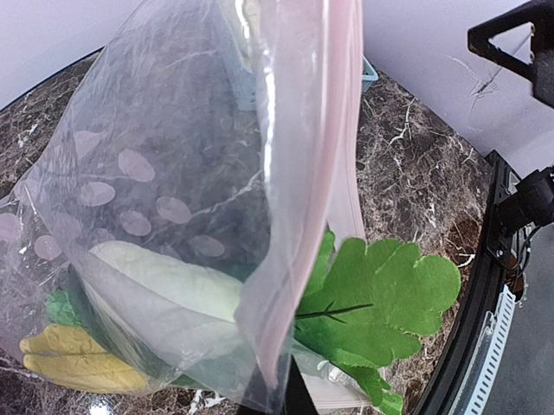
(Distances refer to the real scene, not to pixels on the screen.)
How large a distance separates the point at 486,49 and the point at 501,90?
52.2cm

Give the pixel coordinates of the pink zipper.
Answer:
(339, 130)

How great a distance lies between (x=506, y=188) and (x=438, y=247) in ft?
0.99

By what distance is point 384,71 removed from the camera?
62.9 cm

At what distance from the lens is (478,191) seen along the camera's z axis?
0.47m

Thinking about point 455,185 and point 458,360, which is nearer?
point 458,360

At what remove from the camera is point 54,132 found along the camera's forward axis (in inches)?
12.03

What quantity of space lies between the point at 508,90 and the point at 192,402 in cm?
75.9

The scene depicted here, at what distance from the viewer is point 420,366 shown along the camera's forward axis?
11.51 inches

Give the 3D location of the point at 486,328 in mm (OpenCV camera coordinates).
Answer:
(324, 178, 335)

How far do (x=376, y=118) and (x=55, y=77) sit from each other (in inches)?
21.54

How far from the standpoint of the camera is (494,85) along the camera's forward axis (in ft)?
1.54

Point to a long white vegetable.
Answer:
[165, 281]

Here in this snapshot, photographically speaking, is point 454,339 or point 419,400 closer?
point 419,400

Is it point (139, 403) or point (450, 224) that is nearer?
point (139, 403)

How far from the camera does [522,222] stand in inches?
15.13

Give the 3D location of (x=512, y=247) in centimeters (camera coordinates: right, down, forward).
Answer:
(44.8, 7.2, 41.8)

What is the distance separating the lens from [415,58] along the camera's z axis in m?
0.56

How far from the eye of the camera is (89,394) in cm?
20.7
